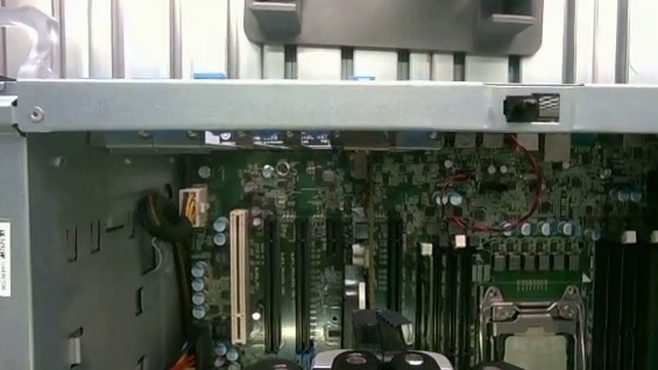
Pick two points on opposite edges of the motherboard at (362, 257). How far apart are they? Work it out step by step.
Physical span ~ 27.3 cm
Endpoints: (192, 253), (594, 263)
Apparent span = sqrt((594 - 192)**2 + (263 - 253)**2) = 402 px
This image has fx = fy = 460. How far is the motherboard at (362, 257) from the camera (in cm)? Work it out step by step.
Depth = focal length * physical span / apparent span = 460 * 27.3 / 402 = 31.2 cm
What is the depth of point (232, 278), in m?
0.293
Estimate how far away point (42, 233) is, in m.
0.163
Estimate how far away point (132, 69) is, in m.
0.318
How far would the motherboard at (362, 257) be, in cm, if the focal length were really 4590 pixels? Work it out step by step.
Depth = focal length * physical span / apparent span = 4590 * 27.3 / 402 = 311.7 cm
